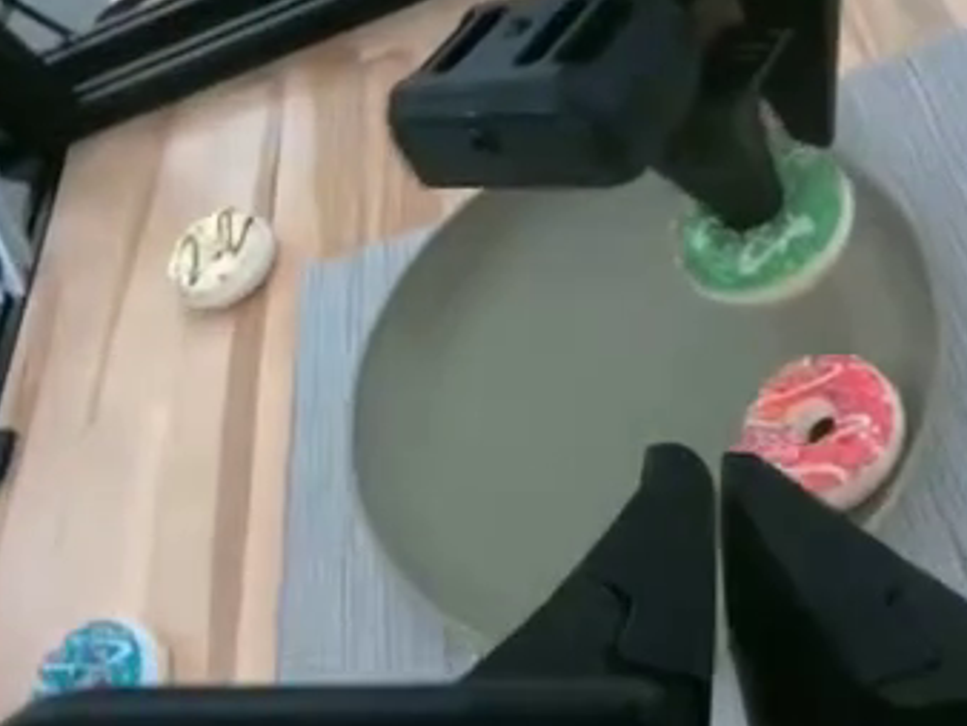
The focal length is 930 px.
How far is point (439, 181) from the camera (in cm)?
17.6
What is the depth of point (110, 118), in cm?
51.4
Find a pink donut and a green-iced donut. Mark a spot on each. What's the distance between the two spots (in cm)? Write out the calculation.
Pink donut: at (828, 424), depth ≈ 26.3 cm
Green-iced donut: at (756, 264), depth ≈ 23.8 cm
Gap in the image plane ≈ 5.0 cm
Depth gap = 26.3 - 23.8 = 2.5 cm
Straight-line distance = √(gap in the image plane² + depth gap²) = √(5.0² + 2.5²) = 5.6 cm
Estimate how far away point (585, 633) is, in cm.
6.4
